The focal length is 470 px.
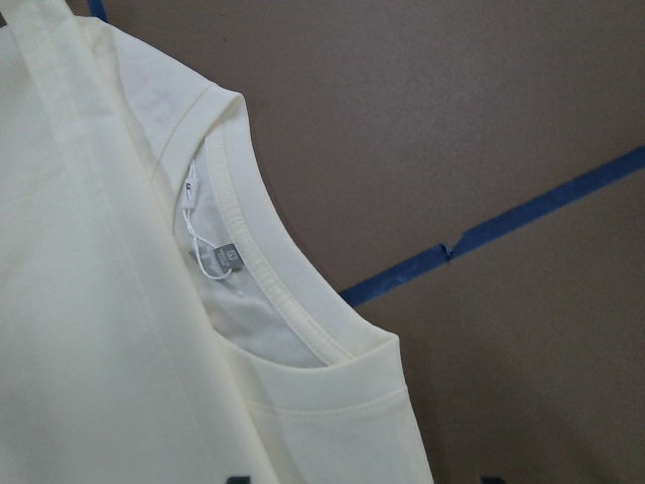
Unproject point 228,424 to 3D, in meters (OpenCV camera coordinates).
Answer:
(-0.046, 0.088, 0.224)

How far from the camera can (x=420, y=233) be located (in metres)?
0.23

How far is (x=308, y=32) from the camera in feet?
0.93

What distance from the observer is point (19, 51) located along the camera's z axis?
0.33 m

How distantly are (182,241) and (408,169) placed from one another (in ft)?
0.42

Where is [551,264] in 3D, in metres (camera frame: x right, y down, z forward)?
(0.105, 0.011, 0.215)

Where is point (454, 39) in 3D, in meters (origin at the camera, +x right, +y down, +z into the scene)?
(0.073, -0.113, 0.262)

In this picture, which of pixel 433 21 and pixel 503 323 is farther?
pixel 433 21

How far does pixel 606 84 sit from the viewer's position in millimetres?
236

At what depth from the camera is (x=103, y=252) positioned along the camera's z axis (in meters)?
0.27

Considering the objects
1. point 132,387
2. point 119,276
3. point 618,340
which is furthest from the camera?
point 119,276

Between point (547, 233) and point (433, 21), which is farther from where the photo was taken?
point (433, 21)

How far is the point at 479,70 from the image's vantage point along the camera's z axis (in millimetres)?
253

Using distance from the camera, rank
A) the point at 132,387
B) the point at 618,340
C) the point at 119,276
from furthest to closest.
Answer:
the point at 119,276 > the point at 132,387 > the point at 618,340

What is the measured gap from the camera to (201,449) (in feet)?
0.73

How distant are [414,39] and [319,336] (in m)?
0.17

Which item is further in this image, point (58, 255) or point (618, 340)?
point (58, 255)

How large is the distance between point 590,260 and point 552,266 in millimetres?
16

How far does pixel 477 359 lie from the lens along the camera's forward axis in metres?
0.21

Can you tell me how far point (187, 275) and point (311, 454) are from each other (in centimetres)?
11.1

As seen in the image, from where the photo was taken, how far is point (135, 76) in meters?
0.30

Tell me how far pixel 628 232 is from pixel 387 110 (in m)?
0.13

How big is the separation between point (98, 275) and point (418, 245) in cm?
18.0
